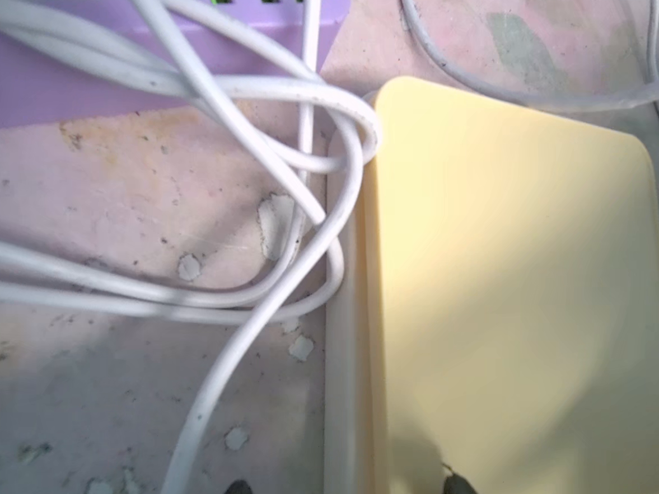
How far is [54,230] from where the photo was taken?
3.90 inches

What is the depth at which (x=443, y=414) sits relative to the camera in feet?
0.318

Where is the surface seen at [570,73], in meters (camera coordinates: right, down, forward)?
(0.124, -0.083, 0.193)

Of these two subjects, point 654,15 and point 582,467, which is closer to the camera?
point 582,467

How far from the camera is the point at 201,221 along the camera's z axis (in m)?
0.113

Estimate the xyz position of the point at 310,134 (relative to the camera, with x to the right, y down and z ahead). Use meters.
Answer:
(-0.005, -0.028, 0.105)

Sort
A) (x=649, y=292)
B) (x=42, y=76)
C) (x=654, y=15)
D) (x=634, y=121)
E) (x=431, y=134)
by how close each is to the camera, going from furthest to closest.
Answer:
(x=654, y=15) → (x=634, y=121) → (x=649, y=292) → (x=431, y=134) → (x=42, y=76)

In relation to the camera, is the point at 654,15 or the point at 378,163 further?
the point at 654,15

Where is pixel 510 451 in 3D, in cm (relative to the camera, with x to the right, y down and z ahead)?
(5.3, 5.5, 10.3)

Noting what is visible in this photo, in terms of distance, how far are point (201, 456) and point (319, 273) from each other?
0.195 feet

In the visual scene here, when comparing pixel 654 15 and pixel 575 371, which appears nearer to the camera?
pixel 575 371

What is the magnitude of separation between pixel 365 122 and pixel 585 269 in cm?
9.6

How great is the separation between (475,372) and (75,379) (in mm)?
105

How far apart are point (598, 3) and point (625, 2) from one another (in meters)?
0.027

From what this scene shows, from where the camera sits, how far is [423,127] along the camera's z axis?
11.2 centimetres

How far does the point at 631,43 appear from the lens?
21.9 cm

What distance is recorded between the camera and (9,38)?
0.079m

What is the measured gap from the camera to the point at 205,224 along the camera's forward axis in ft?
0.370

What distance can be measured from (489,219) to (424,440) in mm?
64

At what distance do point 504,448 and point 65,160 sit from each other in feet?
0.461

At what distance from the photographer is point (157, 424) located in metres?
0.101

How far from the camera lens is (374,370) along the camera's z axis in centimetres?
9.7

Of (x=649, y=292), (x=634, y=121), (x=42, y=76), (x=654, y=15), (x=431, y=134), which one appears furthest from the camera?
(x=654, y=15)
